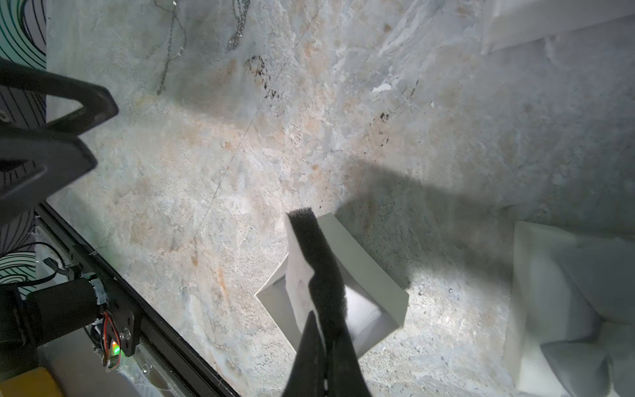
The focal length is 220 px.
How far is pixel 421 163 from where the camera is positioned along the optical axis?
13.5 centimetres

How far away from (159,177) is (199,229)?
8.2 cm

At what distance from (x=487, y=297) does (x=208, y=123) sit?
0.248 meters

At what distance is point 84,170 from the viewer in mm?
109

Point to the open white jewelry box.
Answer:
[364, 271]

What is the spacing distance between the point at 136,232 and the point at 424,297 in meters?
0.331

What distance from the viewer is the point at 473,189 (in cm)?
12.4

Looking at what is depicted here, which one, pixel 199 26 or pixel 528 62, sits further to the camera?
pixel 199 26

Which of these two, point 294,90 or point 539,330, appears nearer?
point 539,330

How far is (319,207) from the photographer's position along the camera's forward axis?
0.544 ft

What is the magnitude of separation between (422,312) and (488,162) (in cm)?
9.1

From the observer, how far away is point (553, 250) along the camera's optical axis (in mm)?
95

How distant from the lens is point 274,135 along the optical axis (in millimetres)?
179

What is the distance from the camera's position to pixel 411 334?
0.470ft

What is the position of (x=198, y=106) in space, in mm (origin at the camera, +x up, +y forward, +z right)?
(81, 215, -121)

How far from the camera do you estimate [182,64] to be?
0.725 feet

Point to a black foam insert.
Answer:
[316,254]

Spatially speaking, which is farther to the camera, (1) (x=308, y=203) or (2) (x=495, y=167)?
(1) (x=308, y=203)

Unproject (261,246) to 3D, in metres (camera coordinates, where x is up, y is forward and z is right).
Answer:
(-0.041, 0.193, -0.053)
